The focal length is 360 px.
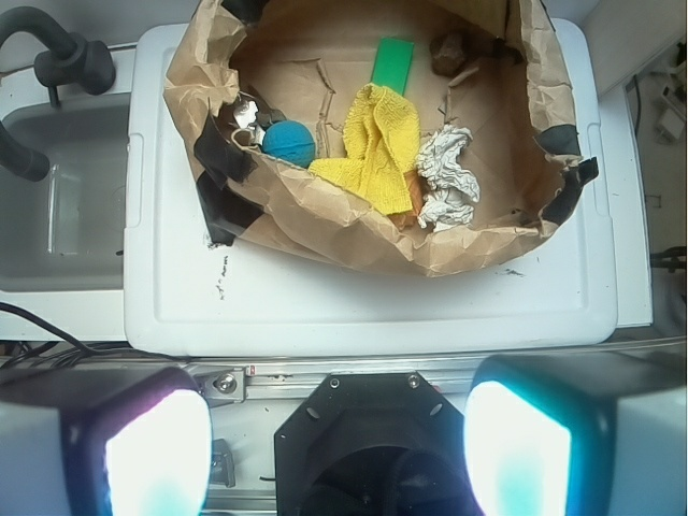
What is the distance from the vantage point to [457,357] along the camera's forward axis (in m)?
0.302

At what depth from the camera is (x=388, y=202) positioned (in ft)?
0.884

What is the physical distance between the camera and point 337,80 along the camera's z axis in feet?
1.042

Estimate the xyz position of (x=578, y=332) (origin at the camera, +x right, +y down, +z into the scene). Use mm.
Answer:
(222, 61, 299)

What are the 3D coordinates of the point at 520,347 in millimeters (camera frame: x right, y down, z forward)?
(167, 73, 299)

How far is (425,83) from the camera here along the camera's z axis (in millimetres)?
313

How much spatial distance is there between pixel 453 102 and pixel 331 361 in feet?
0.829

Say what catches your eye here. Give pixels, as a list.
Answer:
- green block (392,62)
- white lid (366,307)
- yellow cloth (378,146)
- grey tub (58,205)

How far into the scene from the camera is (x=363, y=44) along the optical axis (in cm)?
31.8

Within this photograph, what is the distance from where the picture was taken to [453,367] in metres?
0.301

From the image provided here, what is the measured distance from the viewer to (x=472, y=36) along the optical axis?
11.98 inches

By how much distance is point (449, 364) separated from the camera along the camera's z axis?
0.987 feet
